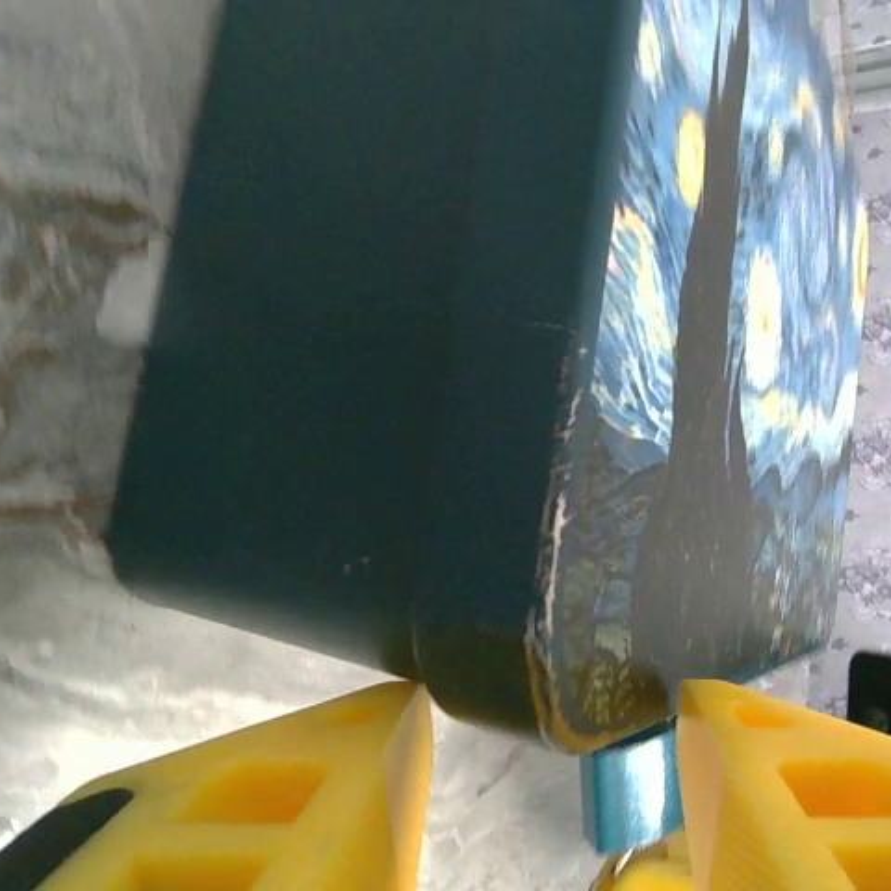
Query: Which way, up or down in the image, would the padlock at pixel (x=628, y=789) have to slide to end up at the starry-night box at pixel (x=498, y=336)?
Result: up
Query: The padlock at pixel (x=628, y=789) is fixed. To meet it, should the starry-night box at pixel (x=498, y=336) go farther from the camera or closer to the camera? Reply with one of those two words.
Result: farther
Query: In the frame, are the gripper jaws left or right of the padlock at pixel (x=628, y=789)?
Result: left
